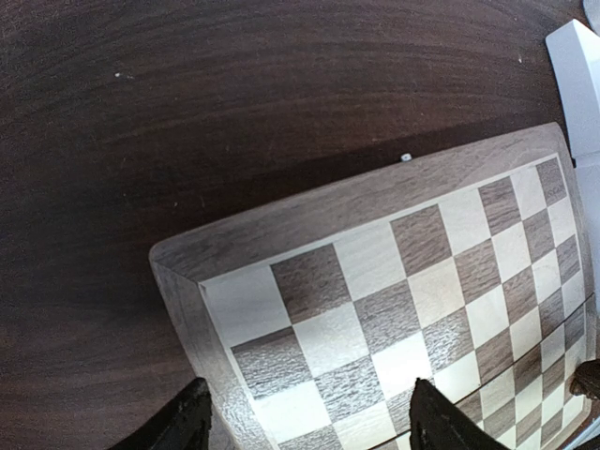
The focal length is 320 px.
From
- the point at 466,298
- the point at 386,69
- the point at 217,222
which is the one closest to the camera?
the point at 217,222

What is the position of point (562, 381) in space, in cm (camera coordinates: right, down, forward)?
(20.6, 11.9, 17.9)

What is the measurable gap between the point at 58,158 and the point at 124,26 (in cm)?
9.4

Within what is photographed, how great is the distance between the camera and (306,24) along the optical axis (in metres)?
0.170

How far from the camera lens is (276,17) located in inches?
6.57

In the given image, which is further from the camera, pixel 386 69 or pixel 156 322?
pixel 386 69

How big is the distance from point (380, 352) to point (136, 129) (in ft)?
0.582

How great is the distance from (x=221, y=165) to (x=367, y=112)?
3.54 inches

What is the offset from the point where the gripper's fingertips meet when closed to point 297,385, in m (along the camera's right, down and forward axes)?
(-0.006, 0.020, 0.048)

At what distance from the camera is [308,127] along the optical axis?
6.69 inches

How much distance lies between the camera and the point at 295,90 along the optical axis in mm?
169

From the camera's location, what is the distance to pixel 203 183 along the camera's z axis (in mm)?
159

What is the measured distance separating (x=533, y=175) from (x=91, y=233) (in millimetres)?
275

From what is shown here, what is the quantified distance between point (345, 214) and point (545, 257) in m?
0.147

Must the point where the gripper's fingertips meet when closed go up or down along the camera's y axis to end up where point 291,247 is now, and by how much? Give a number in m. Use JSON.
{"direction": "up", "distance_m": 0.047}

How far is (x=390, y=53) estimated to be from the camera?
180 mm

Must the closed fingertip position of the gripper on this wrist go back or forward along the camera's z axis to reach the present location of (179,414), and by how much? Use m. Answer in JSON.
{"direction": "back", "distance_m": 0.024}

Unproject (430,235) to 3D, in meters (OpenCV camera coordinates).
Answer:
(0.063, 0.001, 0.155)

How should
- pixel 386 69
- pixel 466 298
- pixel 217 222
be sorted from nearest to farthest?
pixel 217 222 → pixel 466 298 → pixel 386 69

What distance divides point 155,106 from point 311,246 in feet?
0.386

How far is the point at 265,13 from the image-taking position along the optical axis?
16.6 cm

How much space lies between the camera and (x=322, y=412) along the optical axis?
14.3 cm

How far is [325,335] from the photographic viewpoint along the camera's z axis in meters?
0.144

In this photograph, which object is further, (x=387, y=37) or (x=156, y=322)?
(x=387, y=37)

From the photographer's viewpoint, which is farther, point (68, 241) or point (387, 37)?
point (387, 37)

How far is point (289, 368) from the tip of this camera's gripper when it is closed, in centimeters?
5.0

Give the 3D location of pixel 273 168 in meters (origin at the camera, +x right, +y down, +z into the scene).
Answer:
(-0.019, -0.035, 0.166)
